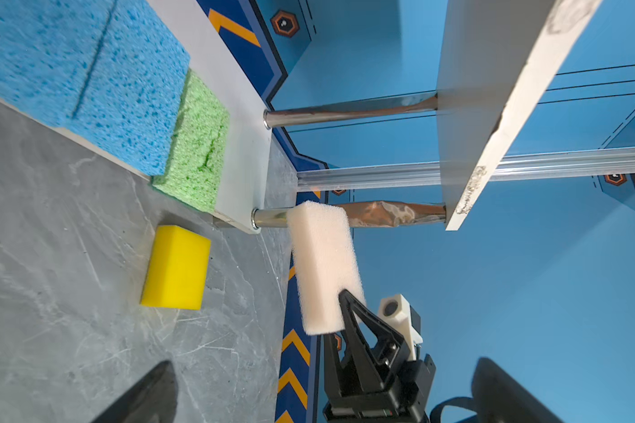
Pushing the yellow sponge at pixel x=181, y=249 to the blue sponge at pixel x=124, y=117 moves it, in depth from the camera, closer
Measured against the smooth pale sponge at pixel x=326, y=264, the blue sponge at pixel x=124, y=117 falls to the left in the image.
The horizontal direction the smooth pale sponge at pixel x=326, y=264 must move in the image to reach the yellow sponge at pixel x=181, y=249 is left.
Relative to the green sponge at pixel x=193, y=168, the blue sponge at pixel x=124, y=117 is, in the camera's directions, 2.1 cm to the left, 2.8 cm up and 7.1 cm back.
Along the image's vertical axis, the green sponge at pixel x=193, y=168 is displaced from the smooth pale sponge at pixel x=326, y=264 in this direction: up.
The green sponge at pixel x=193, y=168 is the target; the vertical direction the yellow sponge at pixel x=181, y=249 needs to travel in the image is up.
